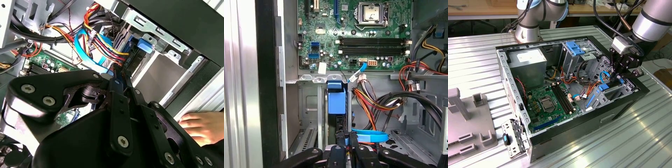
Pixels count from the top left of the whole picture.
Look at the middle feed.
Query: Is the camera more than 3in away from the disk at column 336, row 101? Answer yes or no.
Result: Yes.
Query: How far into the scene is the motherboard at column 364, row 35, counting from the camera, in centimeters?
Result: About 30.0cm.
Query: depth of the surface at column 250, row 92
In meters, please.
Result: About 0.325m.
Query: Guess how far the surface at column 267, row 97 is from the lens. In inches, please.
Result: About 5.9in.
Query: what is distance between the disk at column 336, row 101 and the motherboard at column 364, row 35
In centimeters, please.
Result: About 19.4cm.
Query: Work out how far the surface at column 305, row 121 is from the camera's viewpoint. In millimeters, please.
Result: About 327mm.
